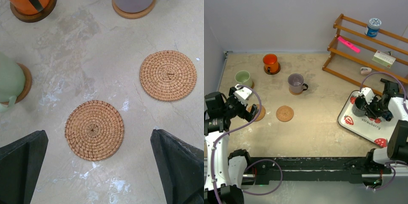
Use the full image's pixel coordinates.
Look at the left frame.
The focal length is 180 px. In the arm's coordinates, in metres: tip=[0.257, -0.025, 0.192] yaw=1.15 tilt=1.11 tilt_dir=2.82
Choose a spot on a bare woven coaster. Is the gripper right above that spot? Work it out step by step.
Bare woven coaster: pixel (94, 129)
Where the gripper would land: (123, 145)
Offset right in the image ≈ -0.050 m
Offset up in the image ≈ 0.027 m
Image right, in the arm's axes = (cos(yaw), sin(yaw)) = (cos(1.15), sin(1.15)) = (0.408, 0.913)
Image up, in the arm's axes = (-sin(yaw), cos(yaw)) = (-0.913, 0.408)
Move = offset right × image right + offset up × image up = -0.050 × (0.408, 0.913) + 0.027 × (-0.913, 0.408) = (-0.045, -0.035) m
New position = tip + move = (0.257, -0.025) + (-0.045, -0.035) = (0.212, -0.060) m
Distance to move = √((-0.045)² + (-0.035)²) = 0.057 m
Lined up (within 0.02 m)? 0.057 ≥ 0.02, so no
